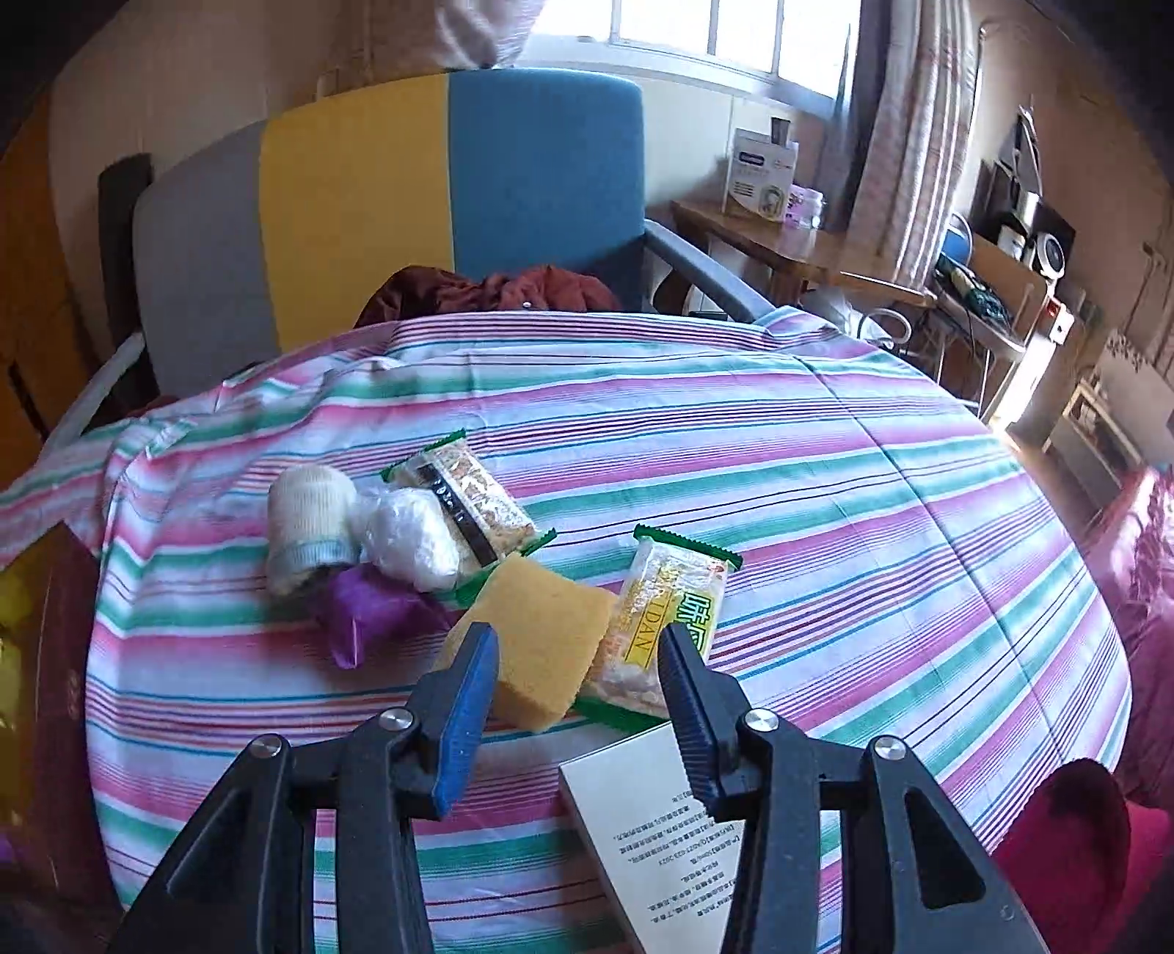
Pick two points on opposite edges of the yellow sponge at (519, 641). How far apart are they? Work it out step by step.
True span ≈ 5.5 cm
Endpoints: (463, 615), (587, 673)
Span in pixels = √((587 - 463)² + (673 - 615)²) = 137 px
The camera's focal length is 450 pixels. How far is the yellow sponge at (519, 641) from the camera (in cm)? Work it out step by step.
Depth = focal length · true span / span in pixels = 450 · 5.5 / 137 = 18.1 cm
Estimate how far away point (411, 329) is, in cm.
35.5
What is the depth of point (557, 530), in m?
0.261
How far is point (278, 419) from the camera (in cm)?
30.2
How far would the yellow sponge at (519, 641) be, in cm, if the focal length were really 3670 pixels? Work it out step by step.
Depth = focal length · true span / span in pixels = 3670 · 5.5 / 137 = 147.3 cm
